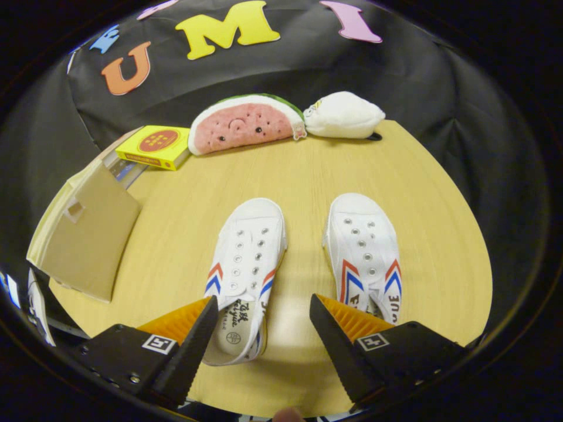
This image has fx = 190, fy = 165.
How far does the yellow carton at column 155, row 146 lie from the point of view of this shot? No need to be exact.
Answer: 43 cm
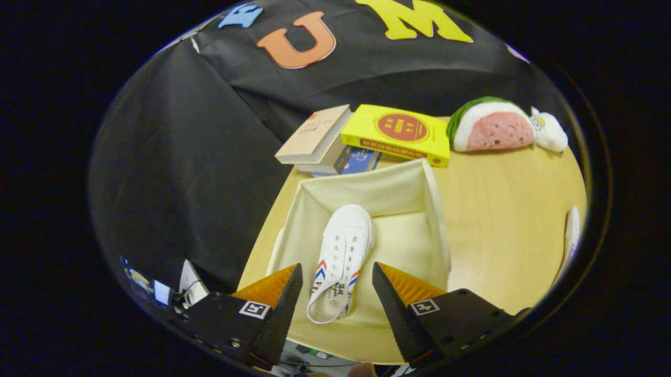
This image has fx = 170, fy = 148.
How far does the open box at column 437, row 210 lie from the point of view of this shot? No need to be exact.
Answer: 15 cm
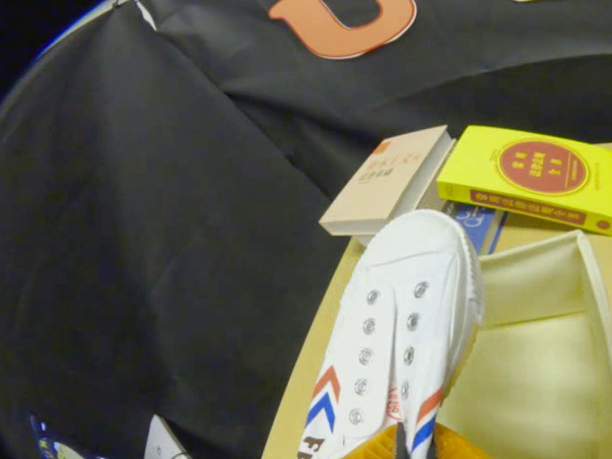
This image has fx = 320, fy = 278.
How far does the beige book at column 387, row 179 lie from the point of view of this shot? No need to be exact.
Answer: 52 cm
